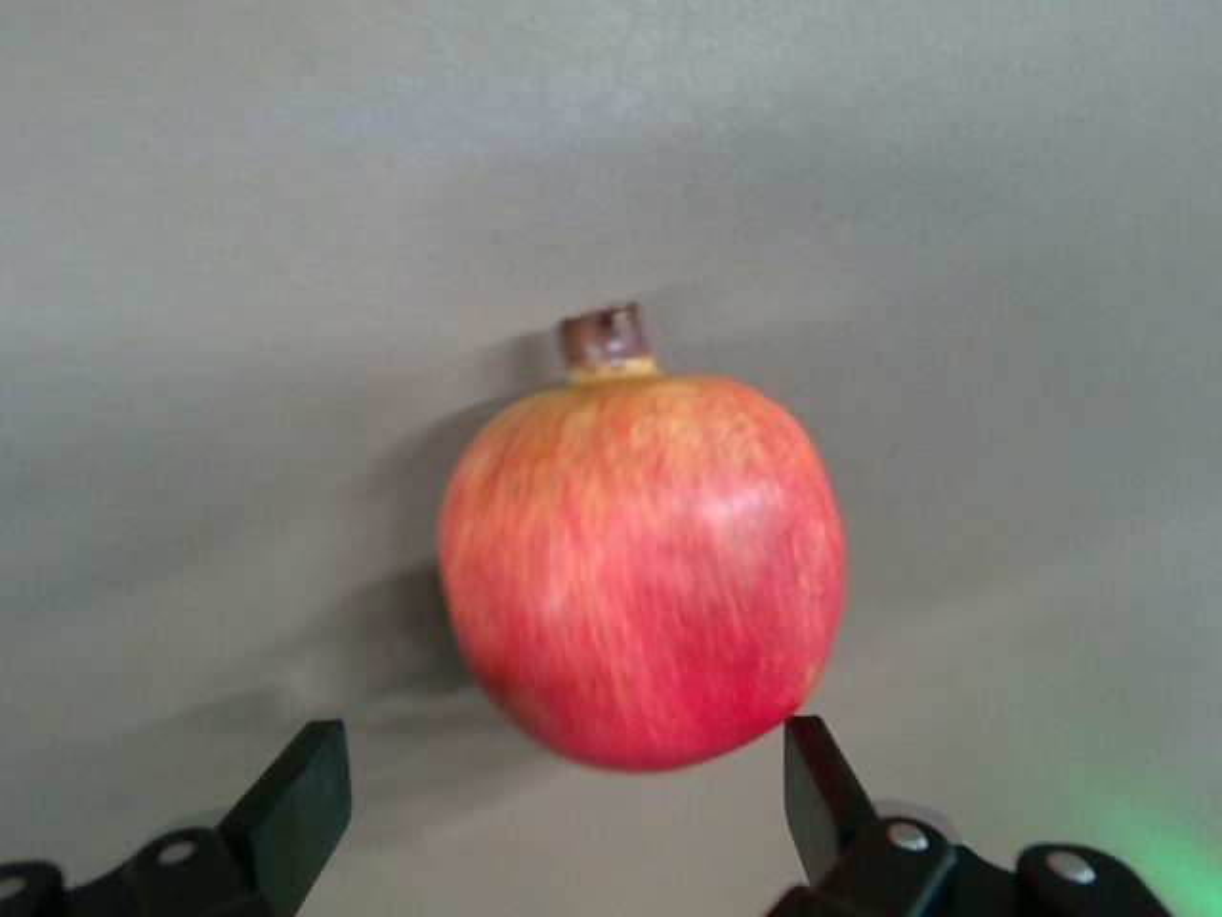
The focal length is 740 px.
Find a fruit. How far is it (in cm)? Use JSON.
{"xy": [642, 545], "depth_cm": 12.1}
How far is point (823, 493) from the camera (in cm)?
14.2
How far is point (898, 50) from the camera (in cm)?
17.2
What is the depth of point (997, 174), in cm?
18.9
